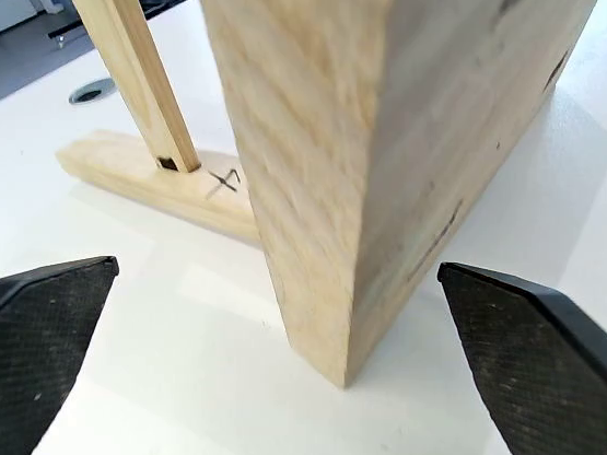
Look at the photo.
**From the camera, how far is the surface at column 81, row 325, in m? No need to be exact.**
Around 0.08 meters

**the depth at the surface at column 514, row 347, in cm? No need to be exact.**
Around 7 centimeters

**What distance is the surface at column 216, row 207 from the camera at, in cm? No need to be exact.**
Around 17 centimeters

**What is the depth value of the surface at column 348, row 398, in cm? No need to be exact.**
Around 12 centimeters

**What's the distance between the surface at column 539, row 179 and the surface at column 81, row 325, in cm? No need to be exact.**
Around 22 centimeters

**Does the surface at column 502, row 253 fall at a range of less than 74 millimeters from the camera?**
No

